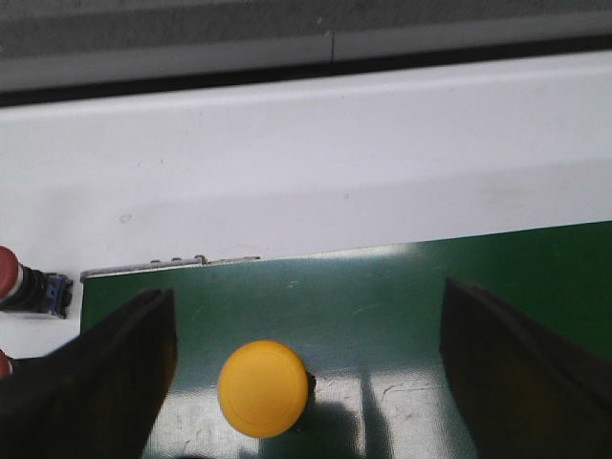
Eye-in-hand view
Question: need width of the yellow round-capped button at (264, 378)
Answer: Just about 1.4 in.

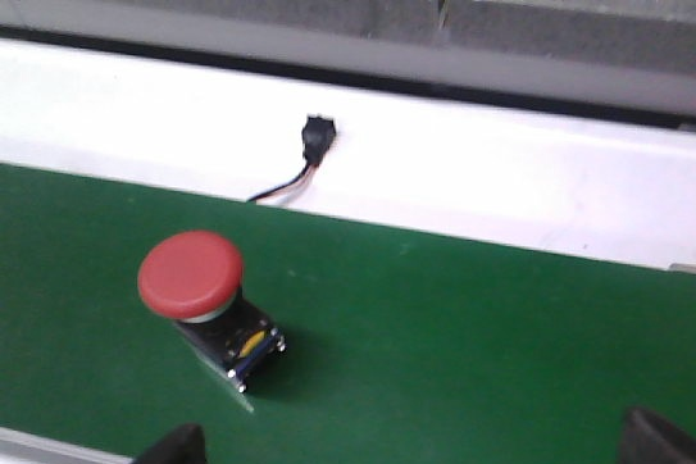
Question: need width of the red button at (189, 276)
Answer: Just about 1.4 in.

